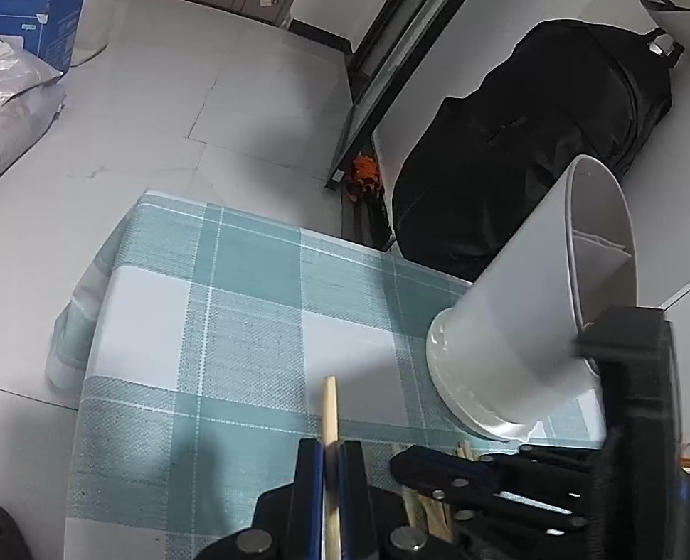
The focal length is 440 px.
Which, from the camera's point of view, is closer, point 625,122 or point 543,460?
point 543,460

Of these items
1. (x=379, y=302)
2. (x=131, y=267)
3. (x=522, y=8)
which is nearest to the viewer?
(x=131, y=267)

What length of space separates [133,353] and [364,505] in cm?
16.6

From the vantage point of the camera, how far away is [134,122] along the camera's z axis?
1010 millimetres

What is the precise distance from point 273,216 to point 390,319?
738 millimetres

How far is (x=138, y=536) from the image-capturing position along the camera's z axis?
148 millimetres

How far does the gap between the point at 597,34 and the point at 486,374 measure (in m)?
0.463

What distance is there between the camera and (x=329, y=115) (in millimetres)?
1528

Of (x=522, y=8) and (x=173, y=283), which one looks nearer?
(x=173, y=283)

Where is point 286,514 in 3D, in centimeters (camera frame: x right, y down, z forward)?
(-1.2, 4.9, 8.3)

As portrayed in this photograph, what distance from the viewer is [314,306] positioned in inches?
11.44

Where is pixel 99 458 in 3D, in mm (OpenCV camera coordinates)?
(-111, 76, 162)

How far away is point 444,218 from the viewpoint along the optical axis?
57.5 cm

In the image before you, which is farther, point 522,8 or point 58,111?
point 58,111

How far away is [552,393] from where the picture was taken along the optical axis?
0.237 metres

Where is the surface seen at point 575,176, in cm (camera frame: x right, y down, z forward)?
(13.7, -6.6, 23.2)

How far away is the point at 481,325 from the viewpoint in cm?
26.0

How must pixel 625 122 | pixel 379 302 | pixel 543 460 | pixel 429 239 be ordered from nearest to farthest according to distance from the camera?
pixel 543 460 < pixel 379 302 < pixel 625 122 < pixel 429 239

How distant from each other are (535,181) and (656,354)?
16.04 inches

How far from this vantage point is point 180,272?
0.832 ft

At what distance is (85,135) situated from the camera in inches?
35.24

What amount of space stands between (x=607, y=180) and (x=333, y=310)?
0.211m

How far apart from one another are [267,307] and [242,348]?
0.122 feet
